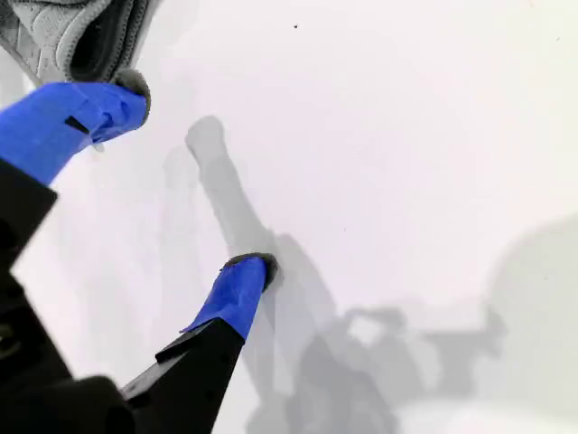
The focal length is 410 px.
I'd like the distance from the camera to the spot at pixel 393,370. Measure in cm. About 12.6 centimeters.
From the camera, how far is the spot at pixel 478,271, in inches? About 4.3 inches.
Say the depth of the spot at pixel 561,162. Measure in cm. About 9.6 centimeters.
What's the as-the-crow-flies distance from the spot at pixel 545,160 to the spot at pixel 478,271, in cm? About 3.2 centimeters.
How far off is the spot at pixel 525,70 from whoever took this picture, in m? About 0.097 meters.
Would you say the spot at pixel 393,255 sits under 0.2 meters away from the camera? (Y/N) Y.
